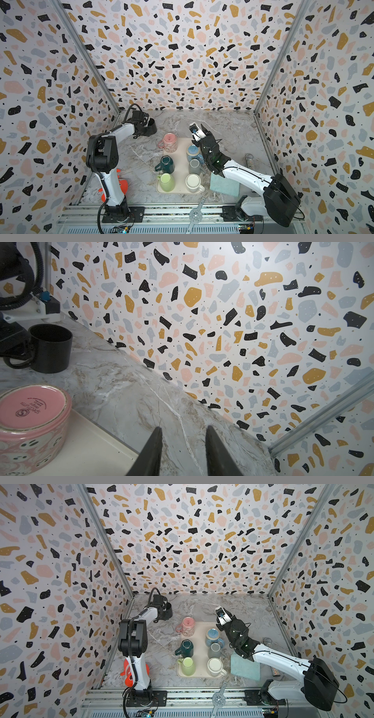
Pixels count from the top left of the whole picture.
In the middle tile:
In this image, is the pink mug near [30, 410] less than 130 millimeters from the tips of the fingers? Reply YES or NO.
=> NO.
the black mug near [51, 347] less than 910 millimeters from the end effector fingertips
Reply YES or NO.
=> YES.
